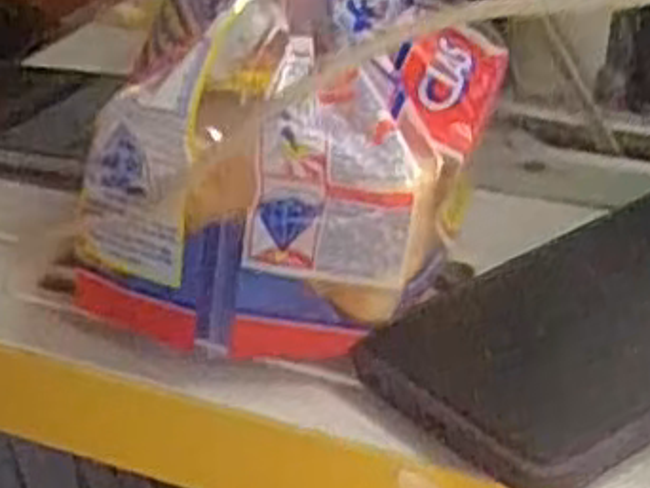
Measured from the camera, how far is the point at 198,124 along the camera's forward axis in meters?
0.328

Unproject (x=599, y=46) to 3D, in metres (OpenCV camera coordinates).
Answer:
(0.115, -0.082, 0.514)

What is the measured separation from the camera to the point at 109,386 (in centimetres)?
35.5

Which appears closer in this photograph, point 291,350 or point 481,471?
point 481,471

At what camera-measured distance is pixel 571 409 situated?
315mm

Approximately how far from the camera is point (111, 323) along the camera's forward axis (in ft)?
1.180

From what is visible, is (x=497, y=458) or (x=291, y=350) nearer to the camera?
(x=497, y=458)

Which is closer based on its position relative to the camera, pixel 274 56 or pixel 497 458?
pixel 497 458

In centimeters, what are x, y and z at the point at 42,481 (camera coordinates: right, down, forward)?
(-18.1, 15.3, 75.3)

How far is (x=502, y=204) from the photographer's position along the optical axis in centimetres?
43.0

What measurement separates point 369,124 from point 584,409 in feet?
0.310

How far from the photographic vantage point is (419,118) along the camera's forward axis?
33.6 centimetres

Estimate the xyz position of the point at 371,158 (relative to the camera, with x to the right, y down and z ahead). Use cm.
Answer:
(1.2, -2.2, 31.4)

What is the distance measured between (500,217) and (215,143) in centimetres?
13.1

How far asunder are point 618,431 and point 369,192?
89mm

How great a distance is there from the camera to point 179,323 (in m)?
0.349

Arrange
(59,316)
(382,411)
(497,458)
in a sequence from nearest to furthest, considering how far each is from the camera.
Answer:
(497,458), (382,411), (59,316)

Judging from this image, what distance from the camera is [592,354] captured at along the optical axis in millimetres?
338

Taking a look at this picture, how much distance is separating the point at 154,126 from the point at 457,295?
0.106m

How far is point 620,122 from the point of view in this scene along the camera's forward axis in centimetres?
49.2

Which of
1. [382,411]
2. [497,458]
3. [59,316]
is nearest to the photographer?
[497,458]

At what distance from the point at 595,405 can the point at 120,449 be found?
14.4cm

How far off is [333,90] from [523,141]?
0.535 feet
